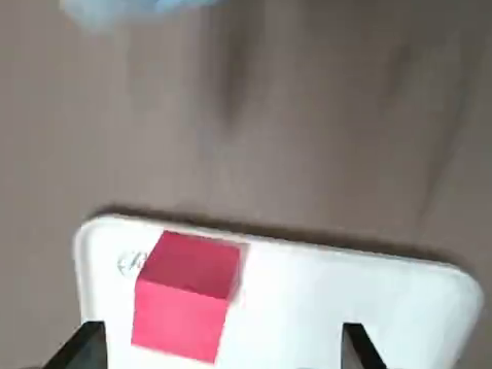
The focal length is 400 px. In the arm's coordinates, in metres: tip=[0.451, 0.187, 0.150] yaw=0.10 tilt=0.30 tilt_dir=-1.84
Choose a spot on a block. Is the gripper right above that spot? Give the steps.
Block: pixel (187, 295)
Going straight down, the gripper lands at: (261, 188)
Gap right in the image ≈ -0.045 m
Gap up in the image ≈ -0.055 m
Image right, in the arm's axes = (cos(yaw), sin(yaw)) = (cos(0.10), sin(0.10)) = (0.995, 0.100)
Image up, in the arm's axes = (-sin(yaw), cos(yaw)) = (-0.100, 0.995)
Move = gap right × image right + gap up × image up = -0.045 × (0.995, 0.100) + (-0.055) × (-0.100, 0.995) = (-0.039, -0.059) m
Goal = tip + move = (0.451, 0.187) + (-0.039, -0.059) = (0.412, 0.128) m
Distance to move = √((-0.039)² + (-0.059)²) = 0.071 m
Lined up (within 0.02 m)? 0.071 ≥ 0.02, so no
